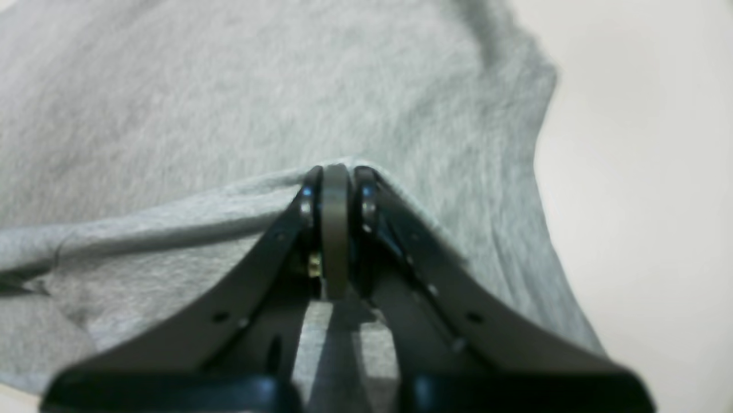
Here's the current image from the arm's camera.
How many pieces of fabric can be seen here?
Just one
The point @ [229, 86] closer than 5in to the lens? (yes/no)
No.
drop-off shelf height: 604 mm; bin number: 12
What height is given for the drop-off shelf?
The drop-off shelf height is given as 604 mm.
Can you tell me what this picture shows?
A dark gripper is pinching up a fold of soft grey-green fabric that lies on a pale surface.
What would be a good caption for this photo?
A black gripper takes hold of a crumpled grey cloth.
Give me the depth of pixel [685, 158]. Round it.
About 6in.
